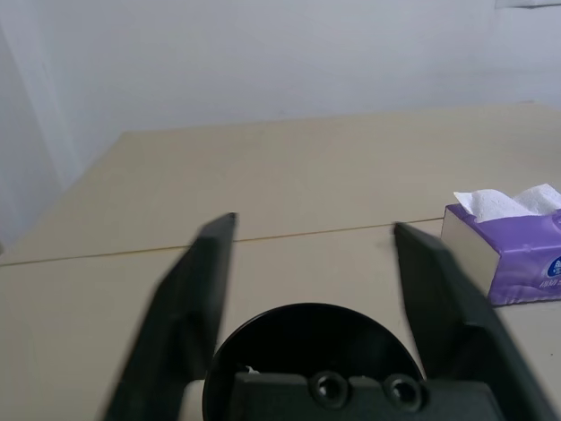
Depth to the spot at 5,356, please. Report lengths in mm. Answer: 298
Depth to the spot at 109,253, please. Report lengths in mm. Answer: 433
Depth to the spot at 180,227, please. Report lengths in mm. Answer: 479
